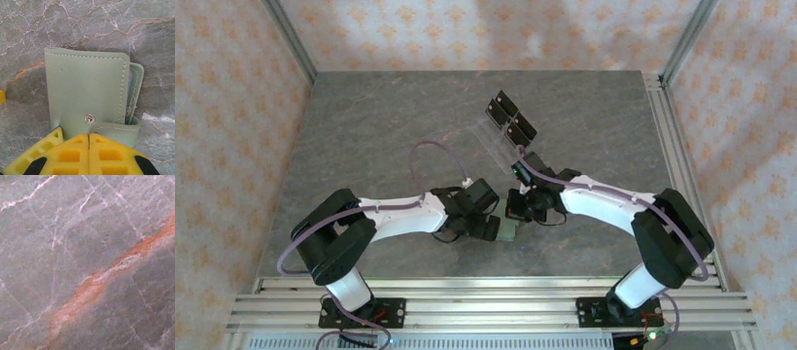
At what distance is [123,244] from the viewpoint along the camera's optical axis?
93 mm

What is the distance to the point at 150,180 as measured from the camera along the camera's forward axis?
92mm

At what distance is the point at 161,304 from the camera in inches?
3.60

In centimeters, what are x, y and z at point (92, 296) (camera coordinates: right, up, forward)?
(0.2, -0.9, 9.4)

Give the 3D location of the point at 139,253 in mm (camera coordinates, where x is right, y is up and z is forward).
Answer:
(14, 2, 92)

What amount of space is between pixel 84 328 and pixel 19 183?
0.138ft

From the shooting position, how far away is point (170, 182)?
91mm

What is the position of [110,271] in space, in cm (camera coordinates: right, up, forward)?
(0.7, -0.2, 9.3)

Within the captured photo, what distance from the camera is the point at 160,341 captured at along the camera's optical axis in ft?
0.300

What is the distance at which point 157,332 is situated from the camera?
9.2 cm

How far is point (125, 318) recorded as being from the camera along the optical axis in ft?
0.304

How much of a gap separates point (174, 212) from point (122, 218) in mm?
14

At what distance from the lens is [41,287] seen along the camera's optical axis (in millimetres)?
96

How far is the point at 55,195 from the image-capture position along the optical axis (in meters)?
0.095
